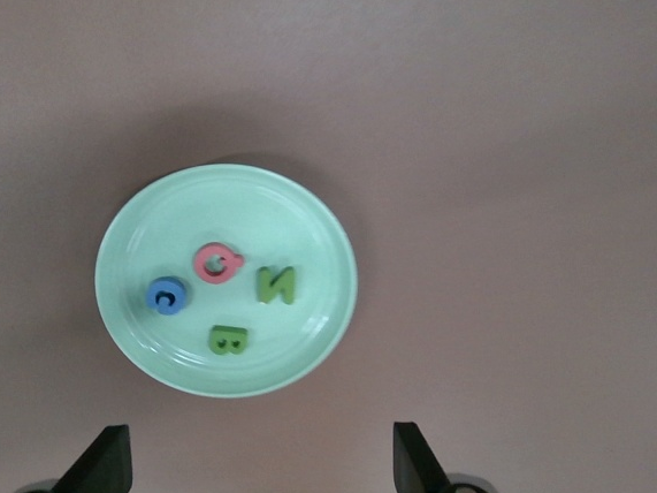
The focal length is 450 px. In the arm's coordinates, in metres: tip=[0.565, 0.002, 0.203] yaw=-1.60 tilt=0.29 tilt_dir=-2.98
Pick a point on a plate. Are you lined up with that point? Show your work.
Plate: pixel (152, 237)
Where the gripper would land: (259, 244)
Offset right in the image ≈ -0.082 m
Offset up in the image ≈ 0.009 m
Image right, in the arm's axes = (cos(yaw), sin(yaw)) = (cos(-1.60), sin(-1.60)) = (-0.029, -1.000)
Image up, in the arm's axes = (-sin(yaw), cos(yaw)) = (1.000, -0.029)
Move = offset right × image right + offset up × image up = -0.082 × (-0.029, -1.000) + 0.009 × (1.000, -0.029) = (0.011, 0.082) m
Target = tip + move = (0.565, 0.002) + (0.011, 0.082) = (0.576, 0.084) m
Distance to move = √(0.011² + 0.082²) = 0.083 m
Lined up (within 0.02 m)? 0.083 ≥ 0.02, so no
